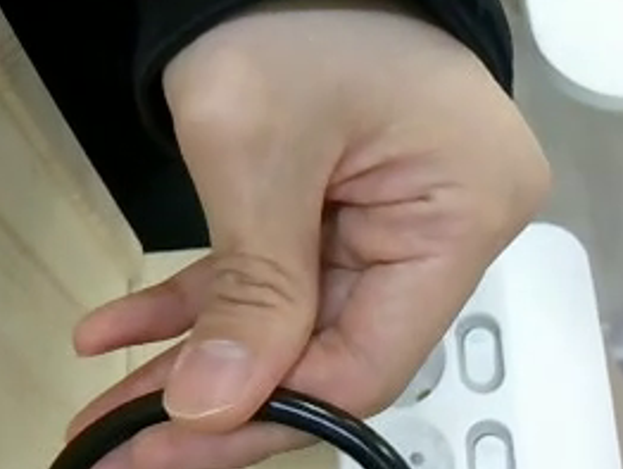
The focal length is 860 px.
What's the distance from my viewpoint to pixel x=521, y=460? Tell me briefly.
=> Roughly 29.5 centimeters.
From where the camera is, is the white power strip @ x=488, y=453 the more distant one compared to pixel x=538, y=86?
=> no
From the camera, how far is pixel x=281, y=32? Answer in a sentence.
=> I'd say 16.3 centimeters.
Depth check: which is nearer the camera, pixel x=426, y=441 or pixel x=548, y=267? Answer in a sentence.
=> Pixel x=426, y=441 is nearer the lens.
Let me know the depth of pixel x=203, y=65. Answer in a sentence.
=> It's about 16.3 centimeters away.
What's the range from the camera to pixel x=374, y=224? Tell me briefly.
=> Around 17.3 centimeters.
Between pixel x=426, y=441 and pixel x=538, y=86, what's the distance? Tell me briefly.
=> Close to 137.0 centimeters.
